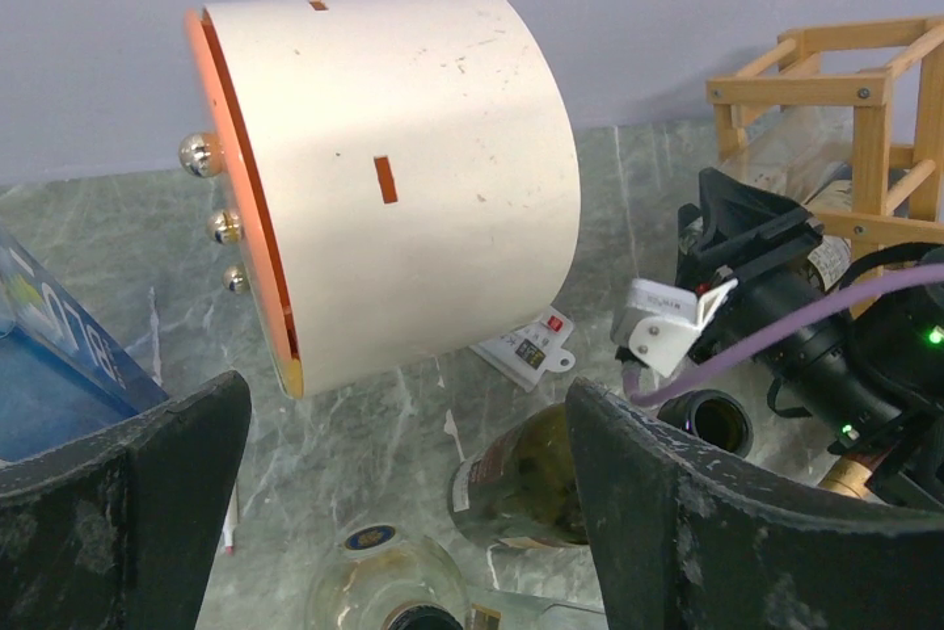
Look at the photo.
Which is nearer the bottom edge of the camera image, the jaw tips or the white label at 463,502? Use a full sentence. The white label at 463,502 is nearer the bottom of the camera image than the jaw tips.
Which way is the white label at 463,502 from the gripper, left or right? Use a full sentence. To bring the tool in line with the white label at 463,502, nudge it right.
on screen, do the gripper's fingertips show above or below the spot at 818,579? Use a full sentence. In the photo, the gripper's fingertips are above the spot at 818,579.
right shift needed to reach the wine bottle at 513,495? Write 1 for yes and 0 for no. 1
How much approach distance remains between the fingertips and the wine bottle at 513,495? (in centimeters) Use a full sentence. For the fingertips to be even with the wine bottle at 513,495, the arm must advance 3.4 centimeters.
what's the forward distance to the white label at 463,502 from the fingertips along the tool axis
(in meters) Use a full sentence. The remaining forward travel before the fingers are even with the white label at 463,502 is 0.070 meters.
